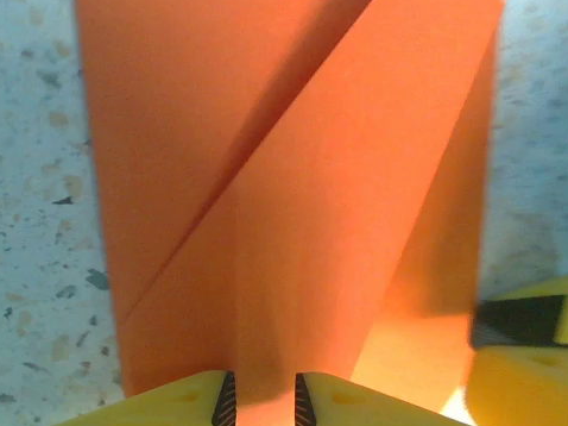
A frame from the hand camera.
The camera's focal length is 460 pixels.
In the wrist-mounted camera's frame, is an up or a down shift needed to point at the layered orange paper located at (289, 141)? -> Shift up.
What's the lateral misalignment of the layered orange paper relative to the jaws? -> 4 mm right, approximately.
